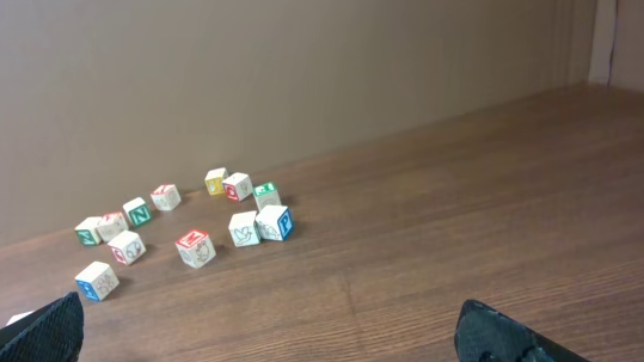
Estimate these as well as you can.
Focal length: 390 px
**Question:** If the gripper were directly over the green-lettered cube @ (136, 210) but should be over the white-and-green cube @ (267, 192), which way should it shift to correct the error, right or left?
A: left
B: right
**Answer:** B

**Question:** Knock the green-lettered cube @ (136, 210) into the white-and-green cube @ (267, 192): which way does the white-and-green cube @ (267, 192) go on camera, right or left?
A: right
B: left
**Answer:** A

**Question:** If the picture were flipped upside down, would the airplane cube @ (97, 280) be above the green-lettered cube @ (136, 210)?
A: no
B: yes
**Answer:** B

